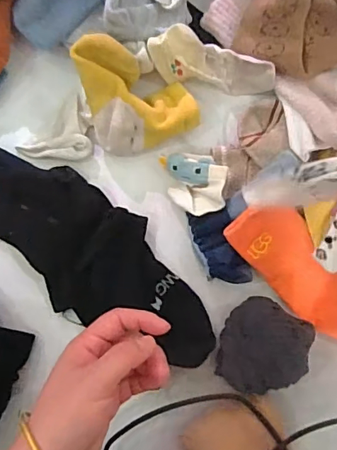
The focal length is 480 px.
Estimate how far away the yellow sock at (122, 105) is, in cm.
47.1
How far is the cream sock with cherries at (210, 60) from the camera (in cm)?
48.0
